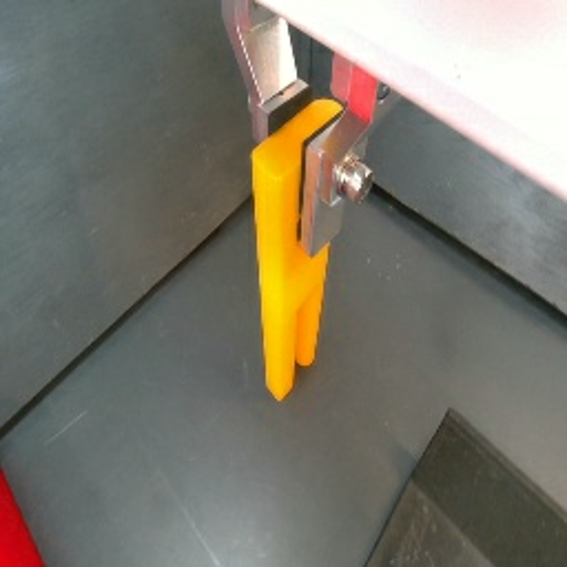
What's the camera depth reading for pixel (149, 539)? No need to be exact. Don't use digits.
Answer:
eight inches
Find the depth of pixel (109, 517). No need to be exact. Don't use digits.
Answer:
eight inches
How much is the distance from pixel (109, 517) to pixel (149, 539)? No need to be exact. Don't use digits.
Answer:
one inch
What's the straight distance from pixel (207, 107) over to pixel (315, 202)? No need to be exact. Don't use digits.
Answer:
eight inches
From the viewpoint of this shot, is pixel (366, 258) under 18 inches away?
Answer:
yes
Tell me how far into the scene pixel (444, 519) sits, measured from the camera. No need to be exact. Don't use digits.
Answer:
eight inches
